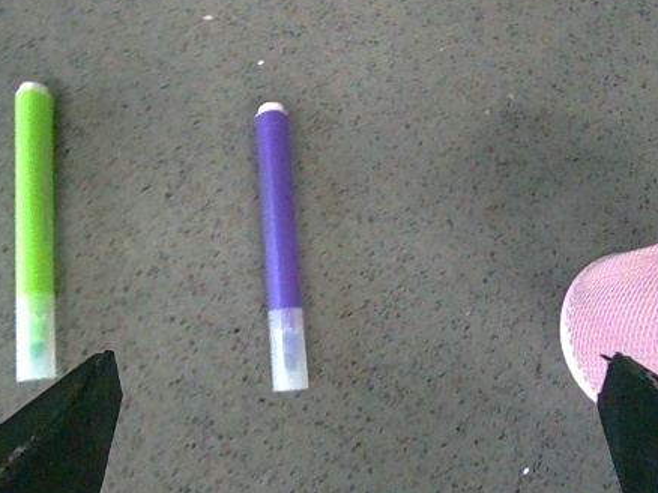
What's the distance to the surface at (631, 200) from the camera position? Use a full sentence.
From the lens, the surface at (631, 200) is about 30.9 centimeters away.

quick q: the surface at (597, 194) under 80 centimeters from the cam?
Yes.

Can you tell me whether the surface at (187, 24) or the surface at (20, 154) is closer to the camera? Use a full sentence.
Between the surface at (20, 154) and the surface at (187, 24), the nearer to the camera turns out to be the surface at (20, 154).

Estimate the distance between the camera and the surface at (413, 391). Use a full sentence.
In camera coordinates, the surface at (413, 391) has a depth of 26.8 centimeters.

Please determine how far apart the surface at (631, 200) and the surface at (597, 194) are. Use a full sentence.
The distance of the surface at (631, 200) from the surface at (597, 194) is about 1.9 centimeters.

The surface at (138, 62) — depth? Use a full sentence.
The surface at (138, 62) lies at roughly 28.6 centimeters from the camera.

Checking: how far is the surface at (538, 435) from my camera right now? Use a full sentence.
In camera coordinates, the surface at (538, 435) has a depth of 27.2 centimeters.

